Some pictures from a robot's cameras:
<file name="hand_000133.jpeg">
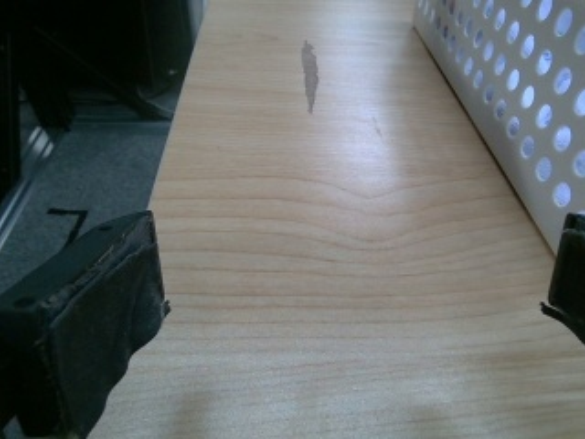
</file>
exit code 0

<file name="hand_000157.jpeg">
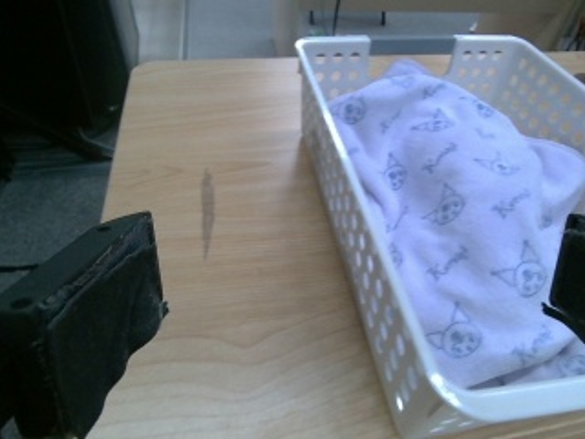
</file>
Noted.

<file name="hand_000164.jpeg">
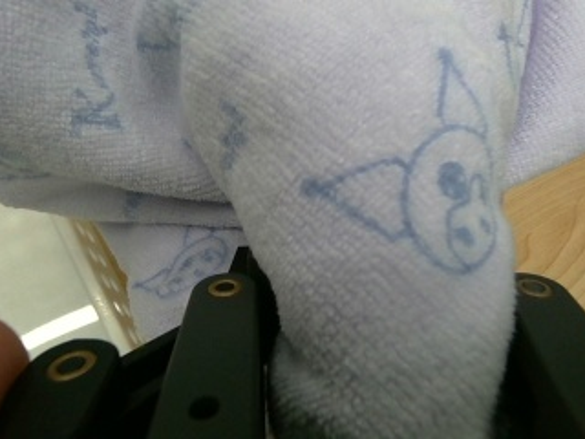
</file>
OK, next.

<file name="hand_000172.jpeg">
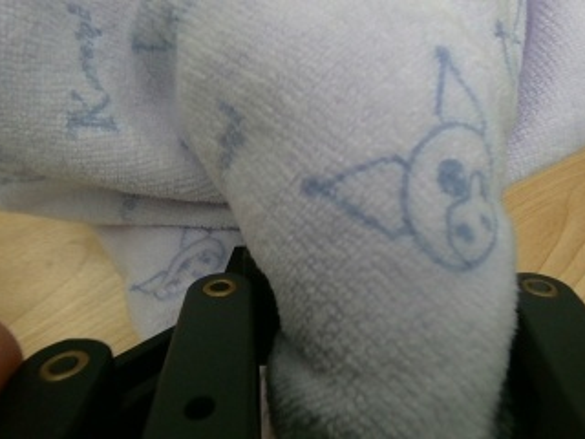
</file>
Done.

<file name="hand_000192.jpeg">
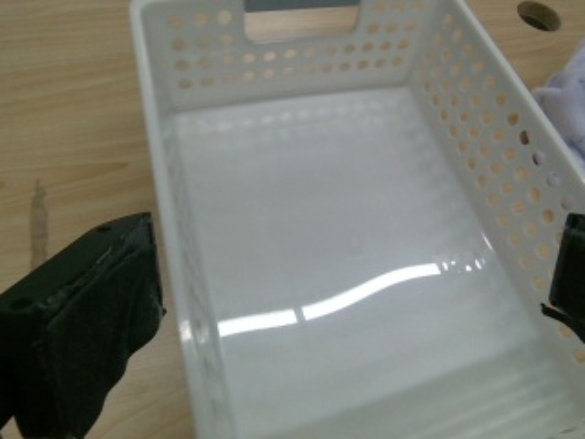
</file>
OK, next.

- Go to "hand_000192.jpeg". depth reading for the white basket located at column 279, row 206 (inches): 10.4
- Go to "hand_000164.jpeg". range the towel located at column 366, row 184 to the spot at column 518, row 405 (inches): 1.8
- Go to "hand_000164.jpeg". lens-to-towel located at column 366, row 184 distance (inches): 2.3
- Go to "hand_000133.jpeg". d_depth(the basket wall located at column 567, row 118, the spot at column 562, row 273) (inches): 2.3
